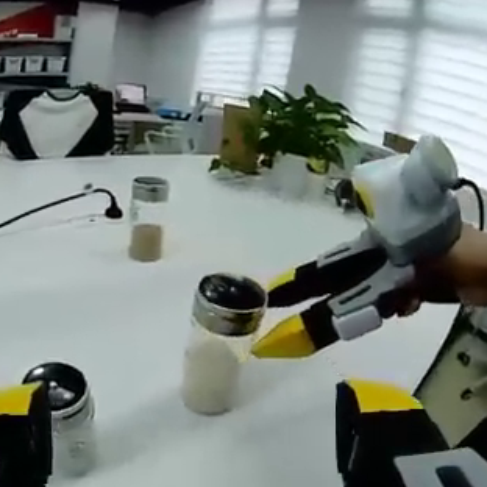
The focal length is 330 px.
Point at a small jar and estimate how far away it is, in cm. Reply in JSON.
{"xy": [228, 302], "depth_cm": 22.4}
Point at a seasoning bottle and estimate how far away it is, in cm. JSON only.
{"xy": [69, 395], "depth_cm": 16.7}
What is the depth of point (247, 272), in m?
0.52
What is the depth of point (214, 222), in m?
0.70
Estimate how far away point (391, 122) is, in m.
2.06
